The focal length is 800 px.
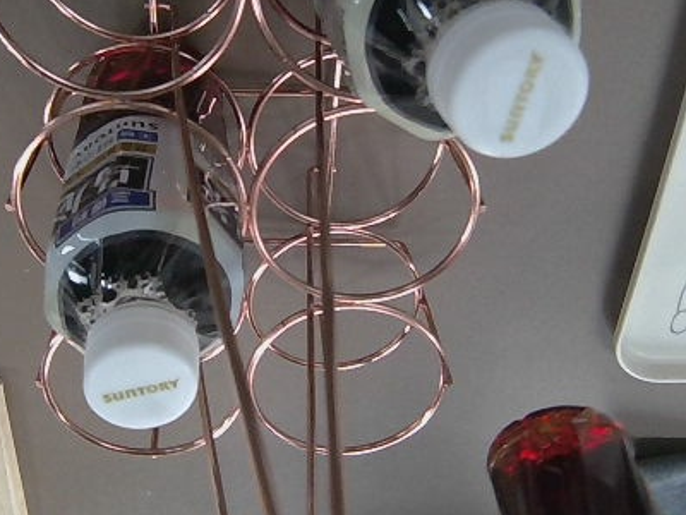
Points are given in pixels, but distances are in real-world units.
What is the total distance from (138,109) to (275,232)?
134 millimetres

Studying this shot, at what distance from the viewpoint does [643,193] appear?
0.441 metres

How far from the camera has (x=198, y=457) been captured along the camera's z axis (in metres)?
0.542

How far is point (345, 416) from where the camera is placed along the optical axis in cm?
53.0

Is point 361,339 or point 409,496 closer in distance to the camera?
point 361,339

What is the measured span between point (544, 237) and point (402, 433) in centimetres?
16.0

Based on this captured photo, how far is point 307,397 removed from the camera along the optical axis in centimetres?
51.7

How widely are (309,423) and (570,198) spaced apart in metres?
0.217

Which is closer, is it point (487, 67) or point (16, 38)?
point (487, 67)

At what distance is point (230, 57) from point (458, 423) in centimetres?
29.0

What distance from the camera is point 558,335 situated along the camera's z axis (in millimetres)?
499

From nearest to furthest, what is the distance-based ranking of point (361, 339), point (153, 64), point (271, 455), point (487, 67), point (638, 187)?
point (487, 67)
point (153, 64)
point (638, 187)
point (361, 339)
point (271, 455)

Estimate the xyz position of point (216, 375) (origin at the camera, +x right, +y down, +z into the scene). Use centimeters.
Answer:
(-7.9, 7.4, 50.2)

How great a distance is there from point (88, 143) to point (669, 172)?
0.293m

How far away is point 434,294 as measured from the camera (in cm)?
47.4

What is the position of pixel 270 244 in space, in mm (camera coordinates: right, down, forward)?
(-40, -7, 441)

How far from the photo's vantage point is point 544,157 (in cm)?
42.4

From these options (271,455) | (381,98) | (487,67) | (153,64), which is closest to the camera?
(487,67)

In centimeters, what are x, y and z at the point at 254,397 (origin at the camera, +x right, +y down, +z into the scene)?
(-5.7, 9.0, 51.4)

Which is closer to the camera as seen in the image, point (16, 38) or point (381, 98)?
point (381, 98)

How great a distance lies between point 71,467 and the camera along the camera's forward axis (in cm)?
54.1

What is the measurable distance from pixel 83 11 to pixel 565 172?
258mm

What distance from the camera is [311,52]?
1.251 feet
